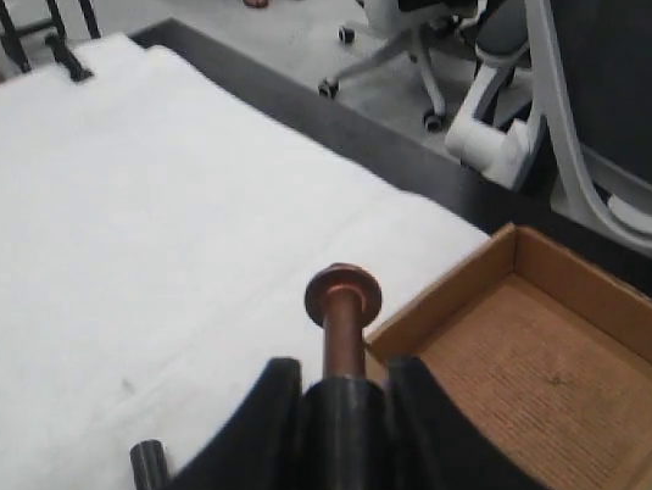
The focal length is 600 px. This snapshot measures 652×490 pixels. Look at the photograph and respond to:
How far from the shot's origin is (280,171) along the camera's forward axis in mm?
535

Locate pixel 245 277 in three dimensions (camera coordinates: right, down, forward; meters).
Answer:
(-0.060, 0.024, 0.447)

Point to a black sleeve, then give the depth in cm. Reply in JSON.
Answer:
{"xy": [345, 457], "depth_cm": 9.7}

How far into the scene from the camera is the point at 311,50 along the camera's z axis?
2338mm

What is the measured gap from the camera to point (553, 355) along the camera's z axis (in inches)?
15.38

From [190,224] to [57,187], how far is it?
0.427ft

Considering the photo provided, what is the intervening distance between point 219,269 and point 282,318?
0.069 metres

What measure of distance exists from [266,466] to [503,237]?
0.361 metres

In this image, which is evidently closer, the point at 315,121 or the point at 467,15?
the point at 315,121

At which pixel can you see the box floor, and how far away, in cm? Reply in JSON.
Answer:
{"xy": [562, 372], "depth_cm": 38.2}

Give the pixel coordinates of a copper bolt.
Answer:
[343, 296]

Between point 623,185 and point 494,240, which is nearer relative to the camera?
point 494,240

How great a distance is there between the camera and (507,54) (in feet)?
2.907

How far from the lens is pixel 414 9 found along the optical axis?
1.744 m

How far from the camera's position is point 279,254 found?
1.519 feet

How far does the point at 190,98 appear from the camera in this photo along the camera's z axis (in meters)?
0.618

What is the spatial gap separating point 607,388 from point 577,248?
0.129 metres

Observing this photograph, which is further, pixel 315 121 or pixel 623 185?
pixel 623 185

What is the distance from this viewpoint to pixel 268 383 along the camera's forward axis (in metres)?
0.103

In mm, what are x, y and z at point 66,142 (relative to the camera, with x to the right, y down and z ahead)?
(-243, -97, 569)
